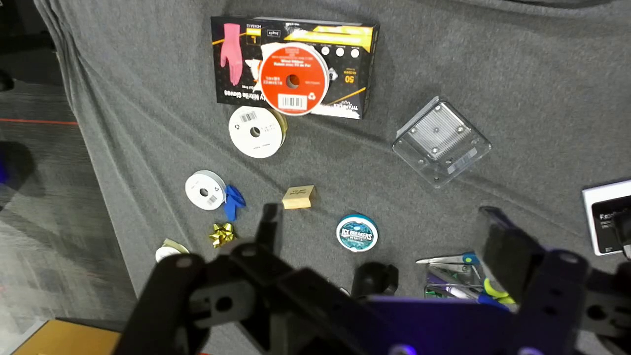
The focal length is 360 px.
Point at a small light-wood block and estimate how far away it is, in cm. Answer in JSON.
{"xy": [297, 200], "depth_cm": 64.9}
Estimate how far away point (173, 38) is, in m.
0.623
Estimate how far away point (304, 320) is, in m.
0.085
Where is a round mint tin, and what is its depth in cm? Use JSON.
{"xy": [356, 233], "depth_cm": 69.1}
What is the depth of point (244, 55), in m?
0.551
